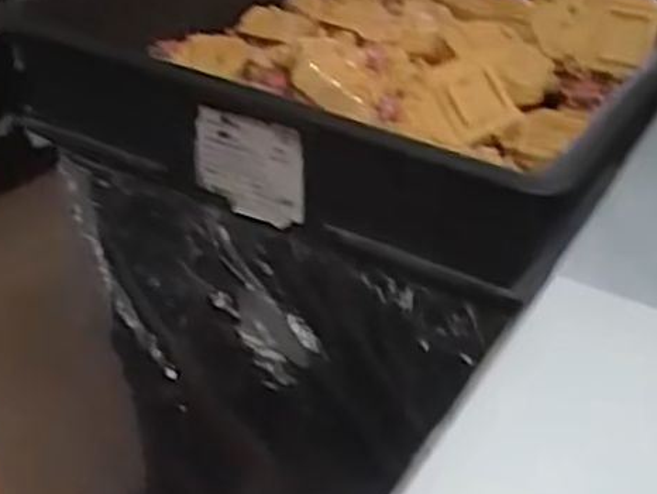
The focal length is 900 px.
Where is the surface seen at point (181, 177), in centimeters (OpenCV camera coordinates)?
(-9.5, -4.5, 59.9)

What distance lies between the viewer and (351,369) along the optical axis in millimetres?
584

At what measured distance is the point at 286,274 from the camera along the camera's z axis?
568mm

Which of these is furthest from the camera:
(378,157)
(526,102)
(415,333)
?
(526,102)

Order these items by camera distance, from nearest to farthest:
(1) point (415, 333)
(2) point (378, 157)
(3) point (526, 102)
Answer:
(1) point (415, 333) < (2) point (378, 157) < (3) point (526, 102)

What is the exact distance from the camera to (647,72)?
1.880 ft

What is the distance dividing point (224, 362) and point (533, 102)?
291 mm

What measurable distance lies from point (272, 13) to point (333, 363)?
348mm

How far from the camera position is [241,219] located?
57.8cm

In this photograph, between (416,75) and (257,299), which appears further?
(416,75)

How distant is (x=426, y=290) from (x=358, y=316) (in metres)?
0.05

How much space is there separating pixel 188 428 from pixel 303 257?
0.21 m

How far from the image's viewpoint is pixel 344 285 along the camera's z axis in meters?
0.54

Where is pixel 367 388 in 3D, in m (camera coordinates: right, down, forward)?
(0.025, 0.091, 0.577)

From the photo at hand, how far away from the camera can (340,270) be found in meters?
0.54

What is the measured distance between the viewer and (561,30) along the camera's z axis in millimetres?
680

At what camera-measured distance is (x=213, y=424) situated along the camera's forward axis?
66.6 cm

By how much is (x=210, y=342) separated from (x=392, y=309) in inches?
6.39

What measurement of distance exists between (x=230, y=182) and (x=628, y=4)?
0.33 metres

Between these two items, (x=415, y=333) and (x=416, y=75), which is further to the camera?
(x=416, y=75)

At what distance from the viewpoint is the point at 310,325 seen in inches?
22.71

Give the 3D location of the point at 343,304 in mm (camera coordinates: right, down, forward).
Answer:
(9, 35, 547)
